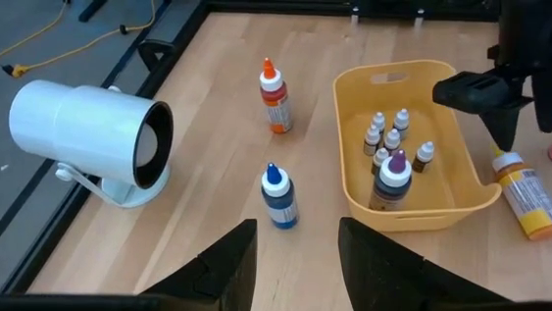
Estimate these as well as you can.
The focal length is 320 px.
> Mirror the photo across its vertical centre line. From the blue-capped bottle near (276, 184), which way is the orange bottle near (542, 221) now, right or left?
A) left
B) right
A
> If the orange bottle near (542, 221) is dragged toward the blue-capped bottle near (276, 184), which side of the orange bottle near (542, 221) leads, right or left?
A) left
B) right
A
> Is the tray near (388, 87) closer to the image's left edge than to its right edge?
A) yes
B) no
B
